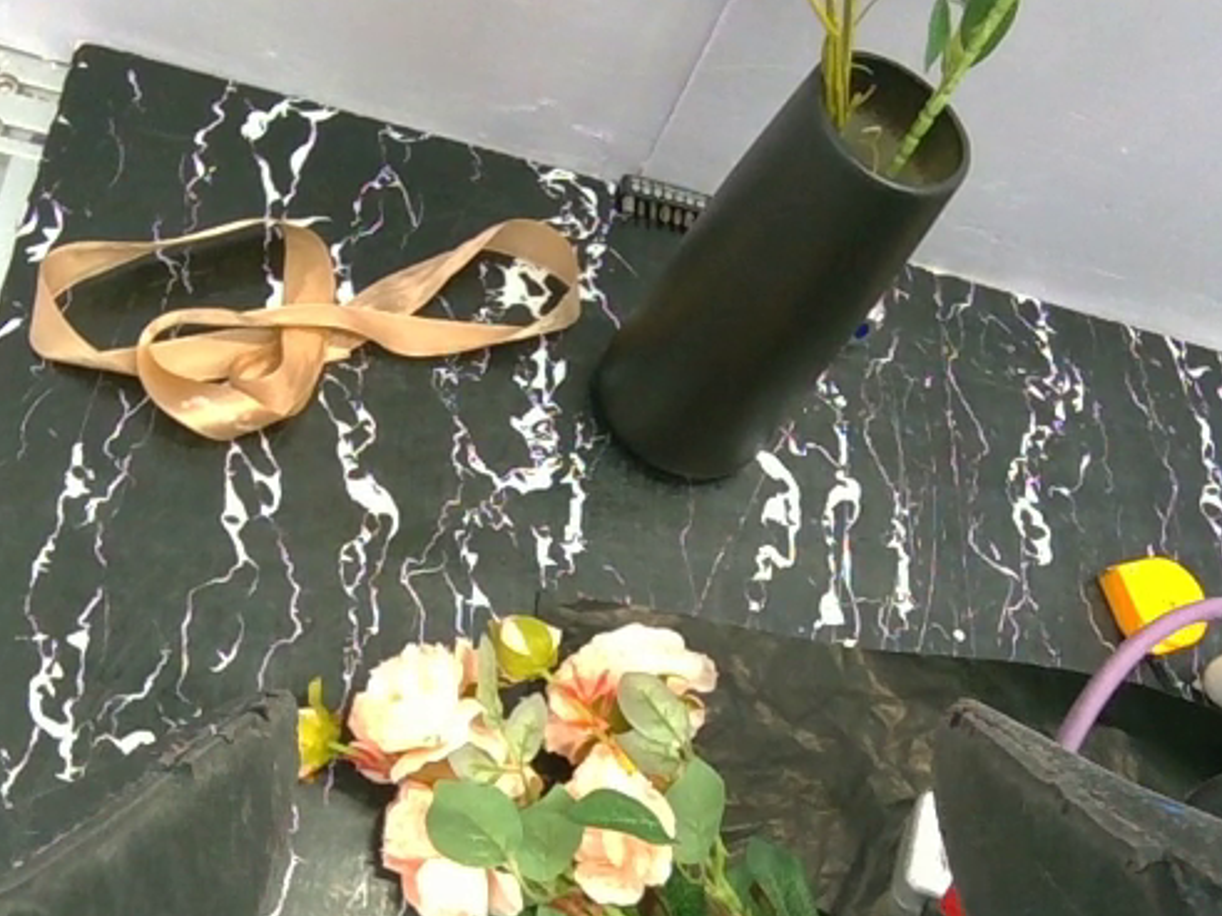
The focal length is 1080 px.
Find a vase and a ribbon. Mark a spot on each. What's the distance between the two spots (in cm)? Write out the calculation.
Vase: pixel (750, 307), depth: about 46.1 cm
Ribbon: pixel (215, 357), depth: about 49.8 cm
Gap in the image plane: about 24.5 cm
Depth gap = 49.8 - 46.1 = 3.7 cm
Distance = sqrt(gap in the image plane^2 + depth gap^2) = sqrt(24.5^2 + 3.7^2) = 24.8 cm
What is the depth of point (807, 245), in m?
0.423
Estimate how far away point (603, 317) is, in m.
0.598
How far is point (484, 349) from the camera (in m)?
0.565
